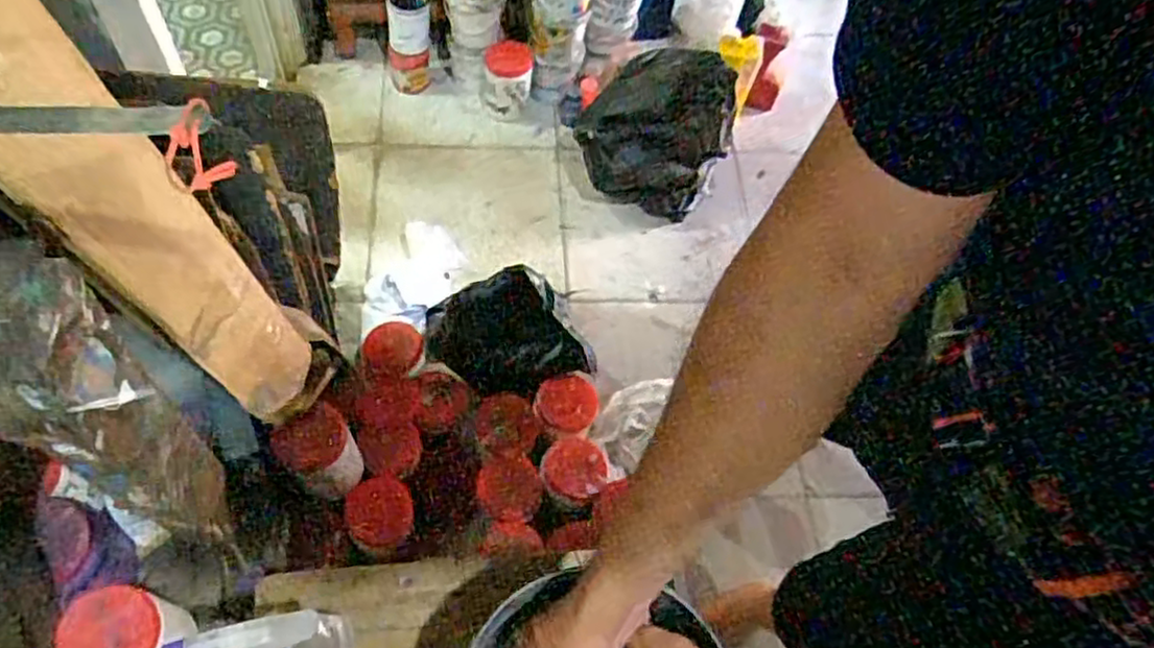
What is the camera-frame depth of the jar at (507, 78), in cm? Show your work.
Opposite edges: (510, 39), (505, 116)
True size parallel to the image plane ≈ 17.3 cm
Size in pixels = √((510 − 505)² + (116 − 39)²) = 77 px
Focal length ≈ 750 px
Depth = focal length × true size / size in pixels = 750 × 17.3 / 77 = 168.5 cm
